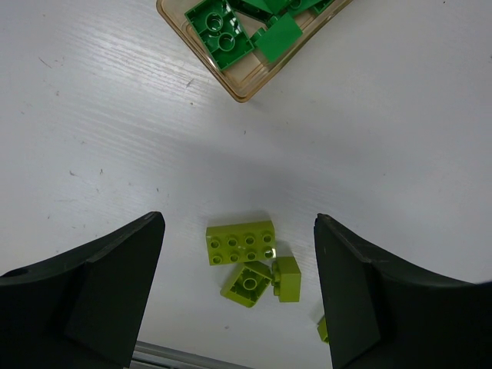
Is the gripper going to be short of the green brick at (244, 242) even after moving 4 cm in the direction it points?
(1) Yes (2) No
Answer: 1
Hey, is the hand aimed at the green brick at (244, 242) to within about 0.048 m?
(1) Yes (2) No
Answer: 2
